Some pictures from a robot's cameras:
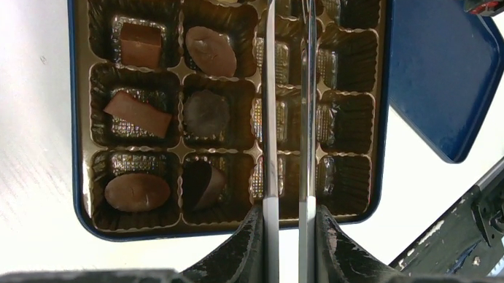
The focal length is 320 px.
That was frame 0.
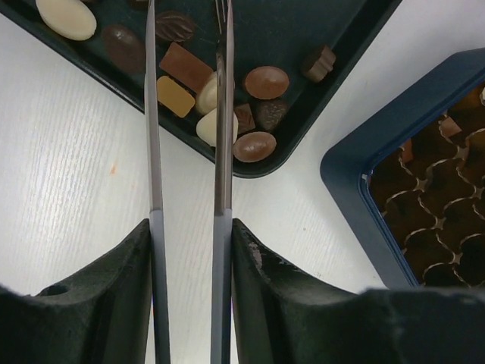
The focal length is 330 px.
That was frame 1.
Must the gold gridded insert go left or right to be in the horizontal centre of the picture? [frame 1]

Left

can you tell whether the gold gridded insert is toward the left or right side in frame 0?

Left

